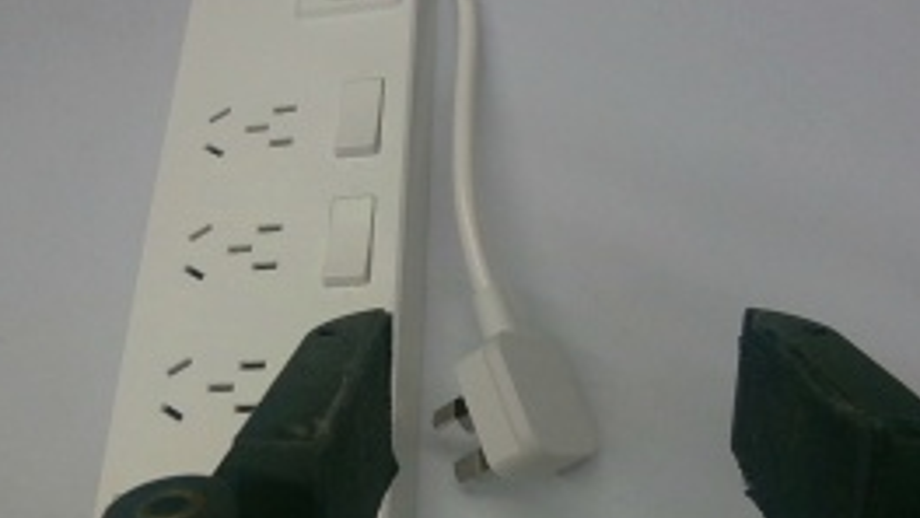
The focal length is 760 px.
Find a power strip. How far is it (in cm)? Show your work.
Pixel: (285, 236)
Edge pixels: (147, 238), (426, 256)
Apparent size = sqrt((426 - 147)^2 + (256 - 238)^2) = 280 px
True size: about 9.0 cm
Depth = focal length * true size / apparent size = 760 * 9.0 / 280 = 24.4 cm
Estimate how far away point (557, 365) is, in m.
0.211
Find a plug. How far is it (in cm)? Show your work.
Pixel: (519, 404)
Edge pixels: (481, 346), (535, 472)
Apparent size = sqrt((535 - 481)^2 + (472 - 346)^2) = 137 px
True size: about 3.5 cm
Depth = focal length * true size / apparent size = 760 * 3.5 / 137 = 19.4 cm
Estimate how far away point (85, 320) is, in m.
0.264
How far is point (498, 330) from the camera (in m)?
0.209
